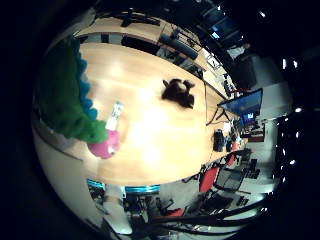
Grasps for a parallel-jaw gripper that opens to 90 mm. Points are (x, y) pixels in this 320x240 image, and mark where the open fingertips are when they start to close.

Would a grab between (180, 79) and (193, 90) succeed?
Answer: Yes

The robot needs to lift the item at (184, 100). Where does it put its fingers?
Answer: [[181, 80], [192, 90]]

